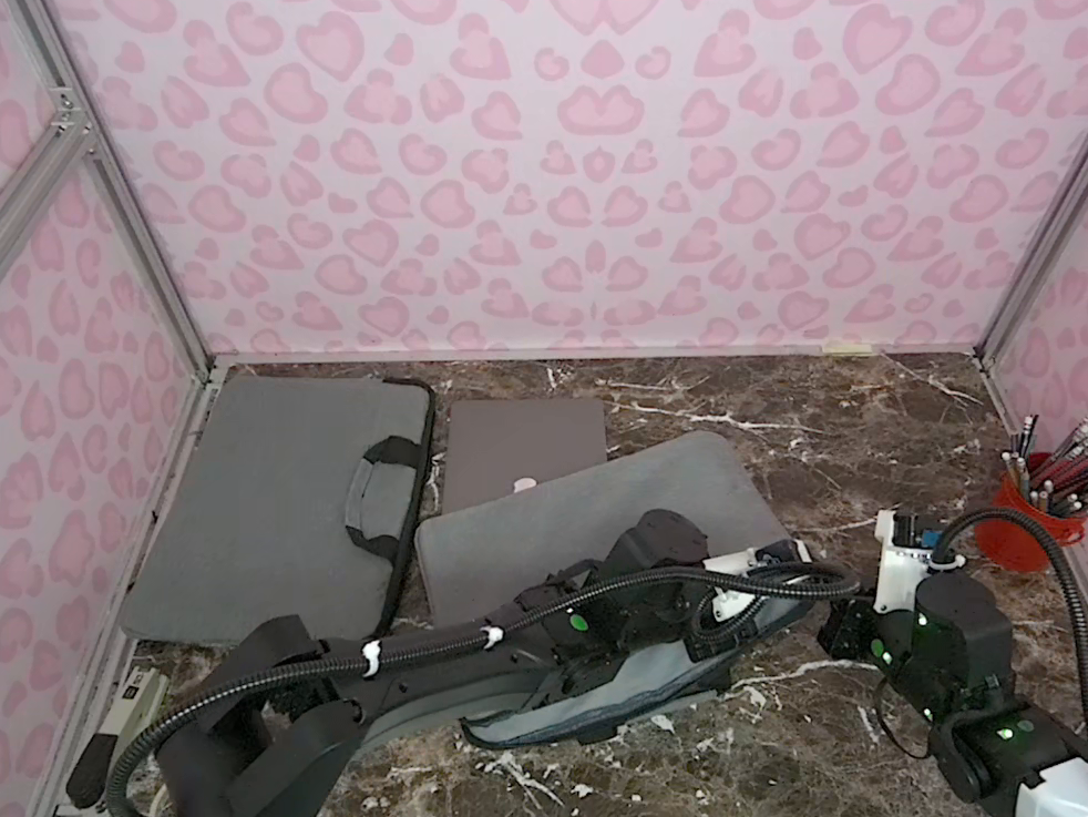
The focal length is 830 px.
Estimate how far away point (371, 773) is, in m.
0.857
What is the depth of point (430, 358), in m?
1.248
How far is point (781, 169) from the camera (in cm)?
104.3
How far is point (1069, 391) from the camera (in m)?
1.112
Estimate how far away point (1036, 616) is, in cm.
96.2
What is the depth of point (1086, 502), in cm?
87.9
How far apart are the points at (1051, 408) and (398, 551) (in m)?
0.908
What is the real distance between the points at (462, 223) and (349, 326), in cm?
25.7
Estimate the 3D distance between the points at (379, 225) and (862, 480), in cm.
72.6
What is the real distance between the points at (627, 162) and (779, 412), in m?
0.406
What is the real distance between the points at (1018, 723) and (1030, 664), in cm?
37.2
